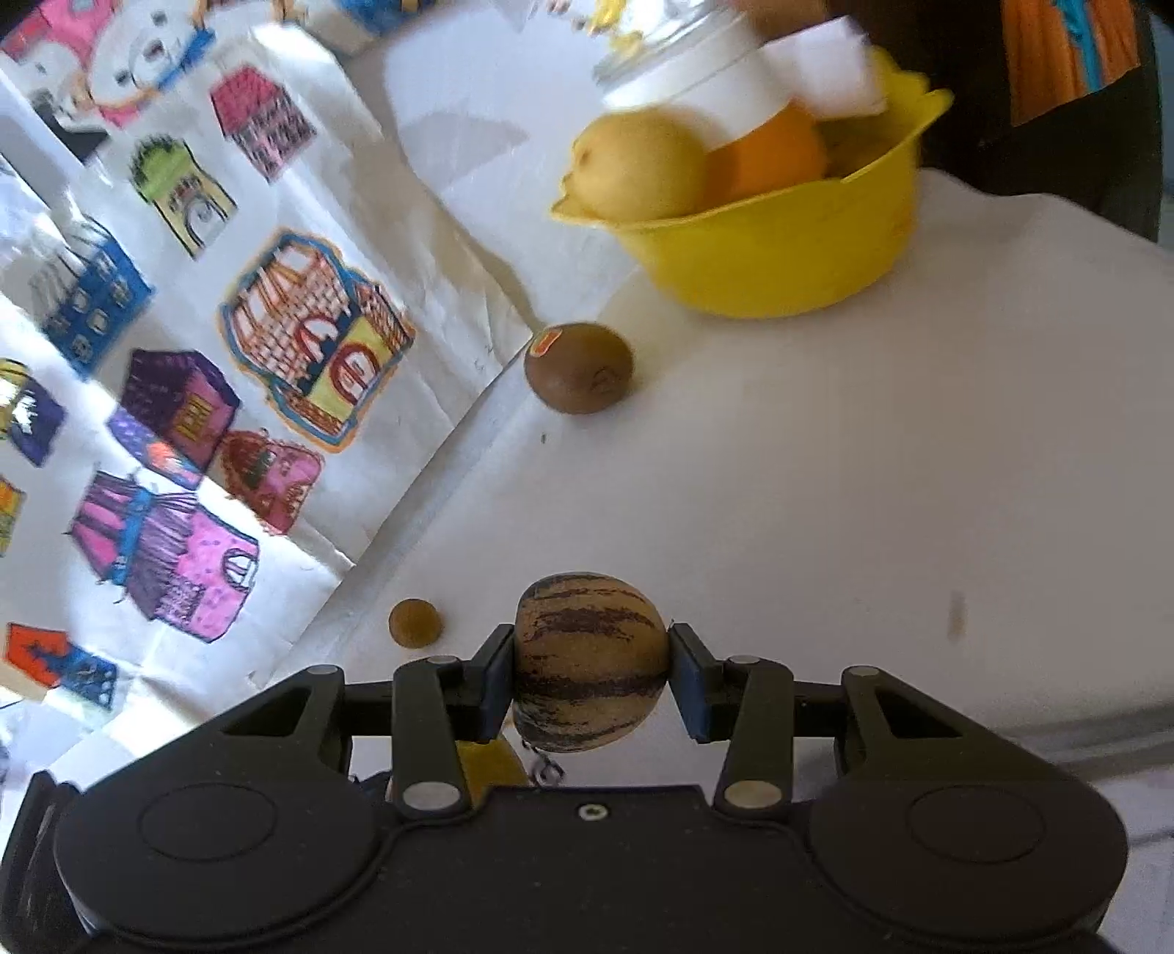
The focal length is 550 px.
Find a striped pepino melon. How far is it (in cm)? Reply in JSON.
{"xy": [589, 661], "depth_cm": 12.0}
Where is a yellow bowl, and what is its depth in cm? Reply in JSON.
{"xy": [778, 250], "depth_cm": 20.8}
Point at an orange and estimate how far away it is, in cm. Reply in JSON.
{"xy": [771, 155], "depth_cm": 20.2}
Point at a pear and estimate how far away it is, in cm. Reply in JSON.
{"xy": [639, 166], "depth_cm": 18.1}
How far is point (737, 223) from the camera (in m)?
0.192
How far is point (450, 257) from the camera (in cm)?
27.7
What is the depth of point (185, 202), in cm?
17.0
